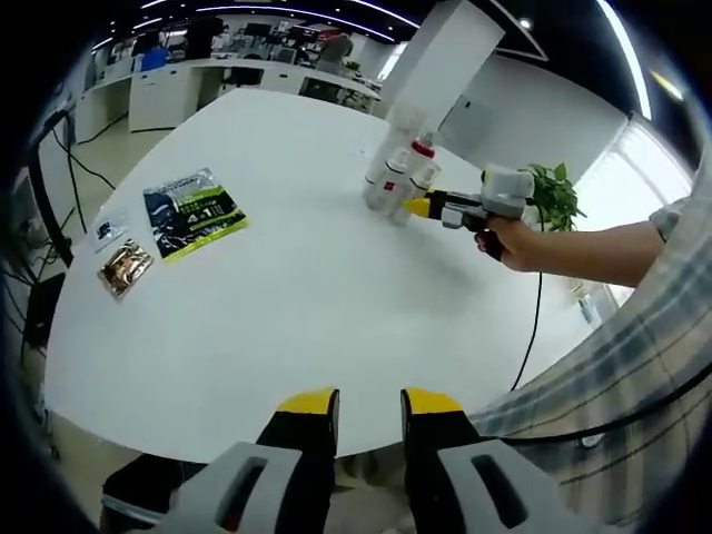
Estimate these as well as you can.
**How far do you reckon the spot at (503,257) is from the spot at (531,269)? In inches, please.**
2.1 in

**I want to know how far the spot at (304,126) is from the spot at (510,140). In inches, please.**
110.4 in

**Give the 3D distance separating the spot at (403,140) and the spot at (428,310). In inches, please.**
10.2 in

